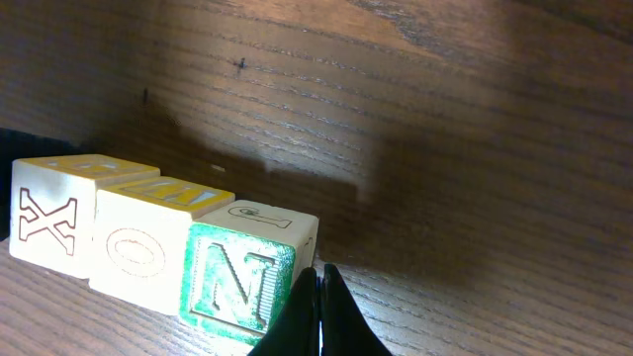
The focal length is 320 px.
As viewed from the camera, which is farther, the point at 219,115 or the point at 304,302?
the point at 219,115

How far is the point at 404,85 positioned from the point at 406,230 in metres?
0.044

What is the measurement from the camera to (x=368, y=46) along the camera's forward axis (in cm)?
9.6

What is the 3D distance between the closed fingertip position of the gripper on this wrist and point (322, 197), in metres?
0.030

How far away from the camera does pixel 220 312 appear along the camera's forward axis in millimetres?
82

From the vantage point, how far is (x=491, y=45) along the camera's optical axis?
0.089 m

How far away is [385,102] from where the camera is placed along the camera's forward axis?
0.097m

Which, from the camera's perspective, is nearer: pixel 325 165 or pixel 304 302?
pixel 304 302

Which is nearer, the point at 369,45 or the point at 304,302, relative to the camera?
the point at 304,302

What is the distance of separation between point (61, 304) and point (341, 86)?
0.146 m

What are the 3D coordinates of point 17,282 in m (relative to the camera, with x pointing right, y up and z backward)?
(-0.129, -0.046, -0.138)

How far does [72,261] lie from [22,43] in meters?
0.093

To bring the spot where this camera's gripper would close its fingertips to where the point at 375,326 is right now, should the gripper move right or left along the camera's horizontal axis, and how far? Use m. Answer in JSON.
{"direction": "right", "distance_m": 0.021}

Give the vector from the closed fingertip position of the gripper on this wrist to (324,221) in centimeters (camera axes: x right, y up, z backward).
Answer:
(0.4, 2.0, -1.1)

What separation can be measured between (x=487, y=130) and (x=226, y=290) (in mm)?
84

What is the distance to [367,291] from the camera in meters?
0.105

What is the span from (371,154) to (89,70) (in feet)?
0.354

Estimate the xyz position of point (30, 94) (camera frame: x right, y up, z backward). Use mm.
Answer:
(-112, 32, -125)

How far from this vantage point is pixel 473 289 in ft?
0.321

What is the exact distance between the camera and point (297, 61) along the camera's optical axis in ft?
0.332

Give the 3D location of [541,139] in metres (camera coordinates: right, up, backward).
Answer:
(0.064, 0.010, -0.089)

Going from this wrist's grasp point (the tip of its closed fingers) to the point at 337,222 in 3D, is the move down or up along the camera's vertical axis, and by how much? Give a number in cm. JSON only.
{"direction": "up", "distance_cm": 2.0}

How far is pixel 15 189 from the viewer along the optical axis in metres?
0.095

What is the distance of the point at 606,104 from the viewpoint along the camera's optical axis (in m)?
0.085

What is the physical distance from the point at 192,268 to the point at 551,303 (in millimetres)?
103
